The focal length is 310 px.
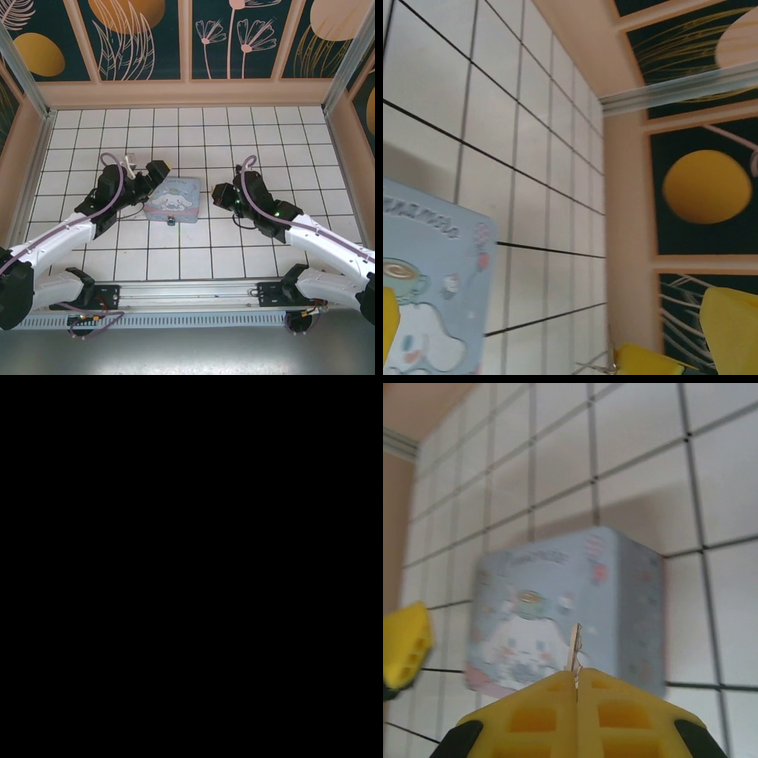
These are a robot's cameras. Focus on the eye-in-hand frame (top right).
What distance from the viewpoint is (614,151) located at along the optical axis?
847 mm

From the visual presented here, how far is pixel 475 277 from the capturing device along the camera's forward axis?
21.0 cm

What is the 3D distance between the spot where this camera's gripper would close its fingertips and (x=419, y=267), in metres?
0.110

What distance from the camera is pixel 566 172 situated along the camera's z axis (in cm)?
57.3

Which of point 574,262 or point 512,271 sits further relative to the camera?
point 574,262

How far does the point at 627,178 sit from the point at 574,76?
0.974 feet

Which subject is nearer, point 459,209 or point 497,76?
point 459,209

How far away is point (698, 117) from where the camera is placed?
30.85 inches

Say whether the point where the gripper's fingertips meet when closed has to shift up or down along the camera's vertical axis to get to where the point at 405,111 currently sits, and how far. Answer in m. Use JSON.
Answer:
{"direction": "up", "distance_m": 0.101}

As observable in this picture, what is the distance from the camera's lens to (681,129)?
79.4cm

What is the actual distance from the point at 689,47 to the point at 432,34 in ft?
1.873

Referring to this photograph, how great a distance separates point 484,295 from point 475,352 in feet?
0.121

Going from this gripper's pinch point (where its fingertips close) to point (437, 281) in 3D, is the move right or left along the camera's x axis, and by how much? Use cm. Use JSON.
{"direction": "left", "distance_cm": 7.4}

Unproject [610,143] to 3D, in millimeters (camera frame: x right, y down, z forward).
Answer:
(109, -121, 859)

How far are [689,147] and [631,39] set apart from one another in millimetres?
291

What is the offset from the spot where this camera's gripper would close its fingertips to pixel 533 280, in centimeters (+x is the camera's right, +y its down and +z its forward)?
(-4.6, 9.5, 33.3)

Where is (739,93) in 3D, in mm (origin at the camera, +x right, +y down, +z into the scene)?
(395, -222, 758)

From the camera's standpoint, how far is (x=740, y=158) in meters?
0.725

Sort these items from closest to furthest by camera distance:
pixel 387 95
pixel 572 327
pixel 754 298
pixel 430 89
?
pixel 754 298 → pixel 387 95 → pixel 430 89 → pixel 572 327

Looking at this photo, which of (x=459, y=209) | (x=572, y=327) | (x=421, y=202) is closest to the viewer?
(x=421, y=202)

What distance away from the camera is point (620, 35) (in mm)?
643

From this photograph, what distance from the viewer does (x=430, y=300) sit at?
0.572ft

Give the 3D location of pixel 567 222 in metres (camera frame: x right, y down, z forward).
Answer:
(-0.006, 0.062, 0.555)

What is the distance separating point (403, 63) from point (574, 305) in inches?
17.87

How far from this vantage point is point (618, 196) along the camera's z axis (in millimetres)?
810

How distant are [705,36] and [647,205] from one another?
0.385 metres

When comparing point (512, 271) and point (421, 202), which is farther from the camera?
point (512, 271)
